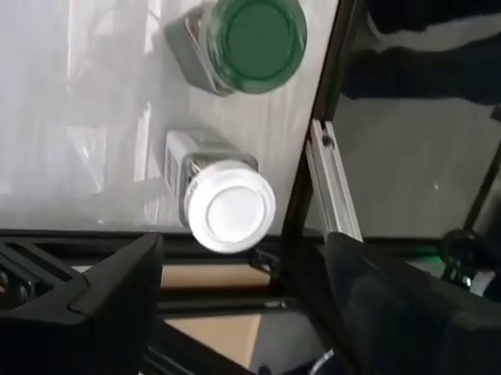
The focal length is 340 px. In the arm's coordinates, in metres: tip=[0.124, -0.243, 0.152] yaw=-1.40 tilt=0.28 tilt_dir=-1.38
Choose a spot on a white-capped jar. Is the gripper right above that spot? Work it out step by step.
White-capped jar: pixel (220, 191)
Where the gripper would land: (206, 193)
Offset right in the picture ≈ 0.007 m
Offset up in the picture ≈ 0.001 m
Picture right, in the arm's axes = (cos(yaw), sin(yaw)) = (cos(-1.40), sin(-1.40)) = (0.170, -0.985)
Picture up, in the arm's axes = (-sin(yaw), cos(yaw)) = (0.985, 0.170)
Move = offset right × picture right + offset up × picture up = 0.007 × (0.170, -0.985) + 0.001 × (0.985, 0.170) = (0.002, -0.007) m
Goal = tip + move = (0.124, -0.243) + (0.002, -0.007) = (0.126, -0.250) m
Distance to move = √(0.002² + (-0.007)²) = 0.007 m
Lined up (within 0.02 m)? 0.007 < 0.02, so yes
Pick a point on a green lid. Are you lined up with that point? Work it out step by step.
Green lid: pixel (258, 31)
Where the gripper would land: (206, 193)
Offset right in the picture ≈ 0.023 m
Offset up in the picture ≈ 0.070 m
Picture right, in the arm's axes = (cos(yaw), sin(yaw)) = (cos(-1.40), sin(-1.40)) = (0.170, -0.985)
Picture up, in the arm's axes = (-sin(yaw), cos(yaw)) = (0.985, 0.170)
Move = offset right × picture right + offset up × picture up = 0.023 × (0.170, -0.985) + 0.070 × (0.985, 0.170) = (0.073, -0.011) m
Goal = tip + move = (0.124, -0.243) + (0.073, -0.011) = (0.197, -0.254) m
Distance to move = √(0.073² + (-0.011)²) = 0.074 m
Lined up (within 0.02 m)? 0.074 ≥ 0.02, so no
